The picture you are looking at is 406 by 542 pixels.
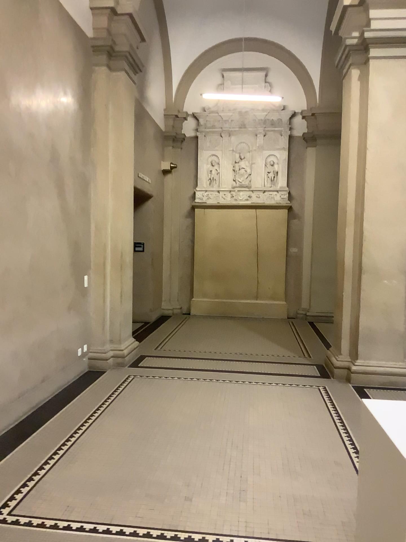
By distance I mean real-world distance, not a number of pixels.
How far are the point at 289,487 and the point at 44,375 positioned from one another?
2.80 metres

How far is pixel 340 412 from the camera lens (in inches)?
172

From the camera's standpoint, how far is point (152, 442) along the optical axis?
3.64m

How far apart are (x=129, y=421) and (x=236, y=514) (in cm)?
158

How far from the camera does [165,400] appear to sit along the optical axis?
4.60 meters

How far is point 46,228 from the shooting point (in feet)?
15.2

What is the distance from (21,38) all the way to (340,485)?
448cm

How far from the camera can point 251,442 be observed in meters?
3.69

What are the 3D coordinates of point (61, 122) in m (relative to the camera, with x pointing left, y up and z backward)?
(1.56, 1.58, -4.98)

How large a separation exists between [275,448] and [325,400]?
4.47ft

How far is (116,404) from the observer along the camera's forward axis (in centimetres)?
445

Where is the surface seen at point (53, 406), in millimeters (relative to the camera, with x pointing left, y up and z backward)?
(1447, -1369, -4352)

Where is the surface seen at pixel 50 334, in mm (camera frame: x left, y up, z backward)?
(1621, -743, -4809)

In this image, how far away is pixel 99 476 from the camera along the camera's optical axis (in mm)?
3111

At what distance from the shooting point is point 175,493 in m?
2.94

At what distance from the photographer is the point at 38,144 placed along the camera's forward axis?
443 cm
